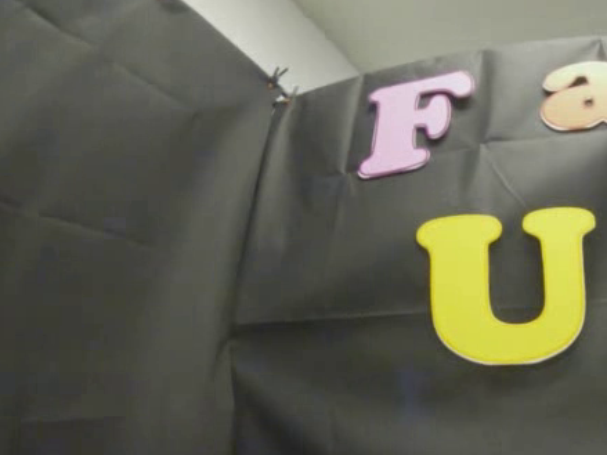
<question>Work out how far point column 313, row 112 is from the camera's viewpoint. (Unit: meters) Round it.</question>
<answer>About 1.37 m.</answer>
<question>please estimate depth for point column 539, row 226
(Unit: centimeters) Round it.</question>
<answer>Close to 75 cm.</answer>
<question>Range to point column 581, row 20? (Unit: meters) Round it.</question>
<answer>Estimated at 2.13 m.</answer>
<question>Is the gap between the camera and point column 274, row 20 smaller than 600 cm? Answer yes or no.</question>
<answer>Yes.</answer>
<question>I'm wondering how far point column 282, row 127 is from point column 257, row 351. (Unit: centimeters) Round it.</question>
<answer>That's roughly 78 cm.</answer>
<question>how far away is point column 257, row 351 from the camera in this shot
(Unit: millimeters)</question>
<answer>I'd estimate 1057 mm.</answer>
